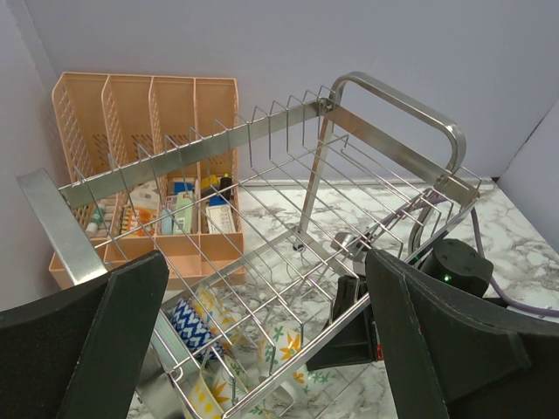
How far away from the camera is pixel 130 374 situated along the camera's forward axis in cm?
11.4

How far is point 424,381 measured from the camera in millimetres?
90

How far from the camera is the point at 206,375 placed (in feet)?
1.530

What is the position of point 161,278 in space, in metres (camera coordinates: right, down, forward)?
(-0.051, 0.027, 0.143)

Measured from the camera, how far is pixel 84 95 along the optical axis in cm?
67.5

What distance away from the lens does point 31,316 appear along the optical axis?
0.078 meters

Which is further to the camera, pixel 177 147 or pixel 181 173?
pixel 181 173

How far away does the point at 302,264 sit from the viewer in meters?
0.736

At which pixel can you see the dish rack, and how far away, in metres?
(393, 92), 0.421 metres

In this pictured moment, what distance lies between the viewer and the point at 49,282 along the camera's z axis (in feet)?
2.071

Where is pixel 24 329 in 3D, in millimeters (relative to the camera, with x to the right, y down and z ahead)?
(-52, 23, 69)

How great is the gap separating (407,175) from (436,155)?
0.312 feet

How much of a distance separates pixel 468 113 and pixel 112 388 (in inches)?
39.09

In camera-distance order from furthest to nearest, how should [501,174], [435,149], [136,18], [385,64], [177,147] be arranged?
[501,174] > [435,149] > [385,64] > [136,18] > [177,147]

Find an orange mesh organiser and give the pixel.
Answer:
(148, 113)

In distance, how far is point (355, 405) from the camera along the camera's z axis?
554 mm

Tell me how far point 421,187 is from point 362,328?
672 mm

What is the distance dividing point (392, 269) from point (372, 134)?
0.377 m

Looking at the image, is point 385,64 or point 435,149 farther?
point 435,149
